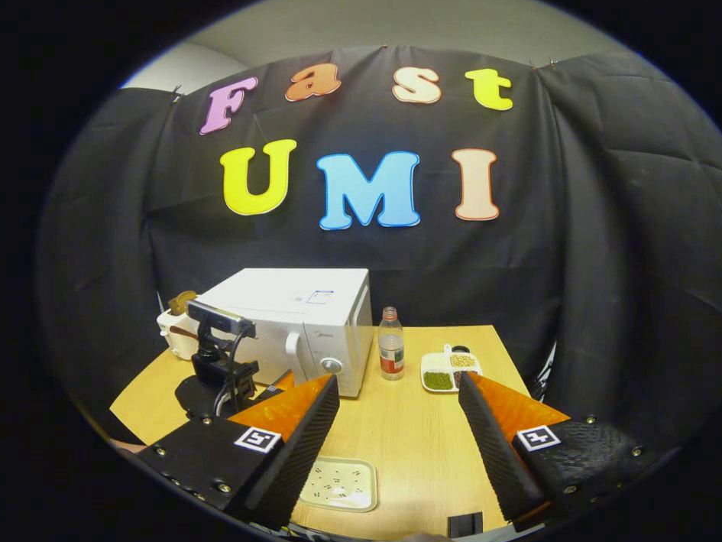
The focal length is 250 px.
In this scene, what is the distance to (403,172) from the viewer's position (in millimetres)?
773

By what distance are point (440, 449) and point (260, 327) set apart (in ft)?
1.483

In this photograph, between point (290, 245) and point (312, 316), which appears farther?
point (290, 245)

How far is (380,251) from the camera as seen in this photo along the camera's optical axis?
86.2cm

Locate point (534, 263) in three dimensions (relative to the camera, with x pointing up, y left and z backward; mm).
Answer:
(38, -661, -775)

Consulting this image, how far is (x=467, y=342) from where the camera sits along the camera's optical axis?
704 mm

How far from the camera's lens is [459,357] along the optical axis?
59.7 centimetres

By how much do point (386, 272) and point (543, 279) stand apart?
640mm

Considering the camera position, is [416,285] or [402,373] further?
[416,285]

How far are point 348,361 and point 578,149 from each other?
104.3cm

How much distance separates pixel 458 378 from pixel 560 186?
0.843 m

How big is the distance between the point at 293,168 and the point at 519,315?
109.0 cm

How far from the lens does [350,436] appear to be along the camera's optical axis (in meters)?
0.399

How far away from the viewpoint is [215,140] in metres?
0.780

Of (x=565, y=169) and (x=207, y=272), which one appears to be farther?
(x=207, y=272)

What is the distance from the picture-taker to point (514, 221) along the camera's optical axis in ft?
2.487

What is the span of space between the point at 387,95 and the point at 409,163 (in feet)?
1.124

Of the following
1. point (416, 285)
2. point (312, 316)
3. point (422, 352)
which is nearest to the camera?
point (312, 316)

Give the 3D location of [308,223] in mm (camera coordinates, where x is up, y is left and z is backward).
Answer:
(192, 193, -858)

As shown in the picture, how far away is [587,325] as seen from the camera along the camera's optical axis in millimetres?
549

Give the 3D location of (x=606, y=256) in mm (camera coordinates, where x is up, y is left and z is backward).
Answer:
(61, -763, -483)

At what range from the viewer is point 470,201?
768 millimetres

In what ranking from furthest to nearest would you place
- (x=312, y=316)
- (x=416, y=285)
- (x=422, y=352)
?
(x=416, y=285) > (x=422, y=352) > (x=312, y=316)
